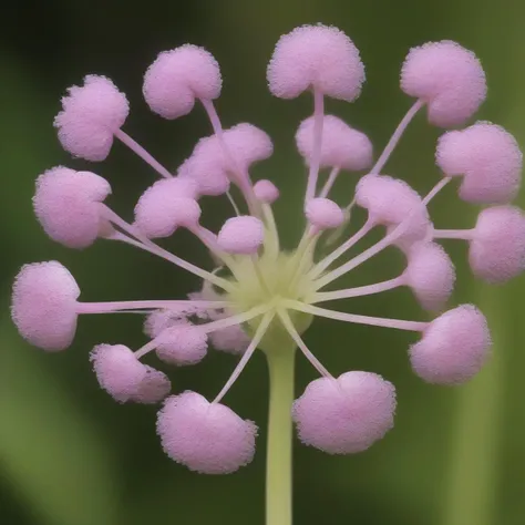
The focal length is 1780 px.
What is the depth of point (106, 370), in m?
0.17
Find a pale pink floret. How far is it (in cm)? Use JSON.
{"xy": [345, 412], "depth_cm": 16.8}
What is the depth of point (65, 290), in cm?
17.5
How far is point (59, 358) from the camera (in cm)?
23.6
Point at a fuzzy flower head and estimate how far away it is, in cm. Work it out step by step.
Location: (251, 243)
Endpoints: (12, 309), (517, 176)
Span in pixels = sqrt((517 - 12)^2 + (309 - 176)^2) = 522 px
Actual span: about 5.2 cm
Depth = focal length * actual span / span in pixels = 1780 * 5.2 / 522 = 17.7 cm
